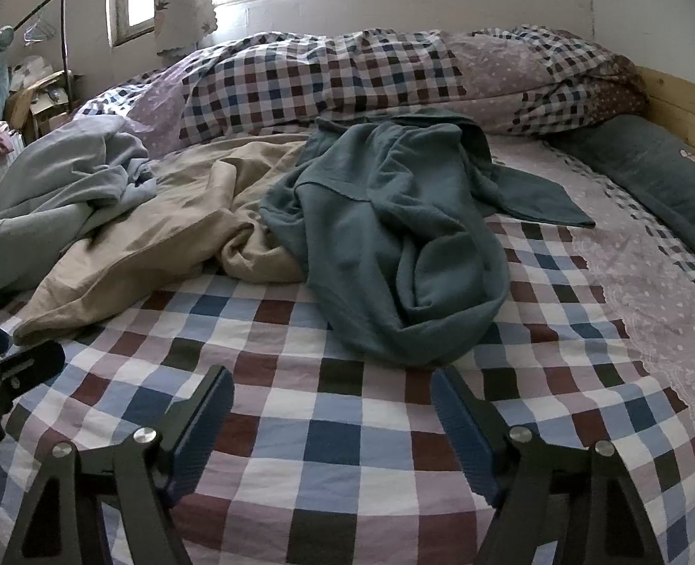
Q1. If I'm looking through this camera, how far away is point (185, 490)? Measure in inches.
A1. 2.3in

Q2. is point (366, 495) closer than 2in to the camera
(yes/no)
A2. no

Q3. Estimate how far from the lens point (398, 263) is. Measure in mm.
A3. 215mm

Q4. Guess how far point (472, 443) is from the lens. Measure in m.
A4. 0.075m

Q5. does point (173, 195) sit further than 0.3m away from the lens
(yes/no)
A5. yes

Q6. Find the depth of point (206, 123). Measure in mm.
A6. 613mm

